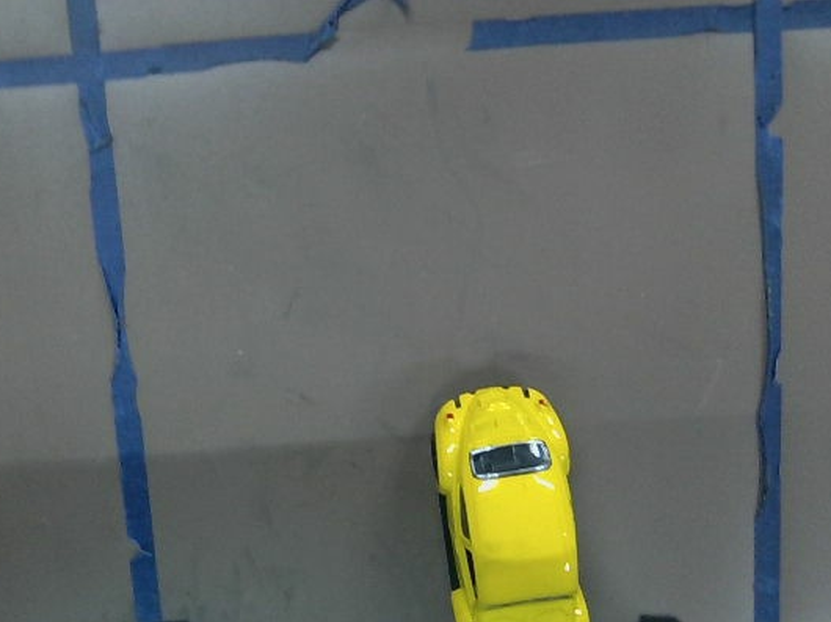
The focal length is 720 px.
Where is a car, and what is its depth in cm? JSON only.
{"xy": [500, 444], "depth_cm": 24.6}
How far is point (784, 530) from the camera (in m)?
0.278
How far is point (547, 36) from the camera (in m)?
0.256
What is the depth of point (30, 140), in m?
0.260
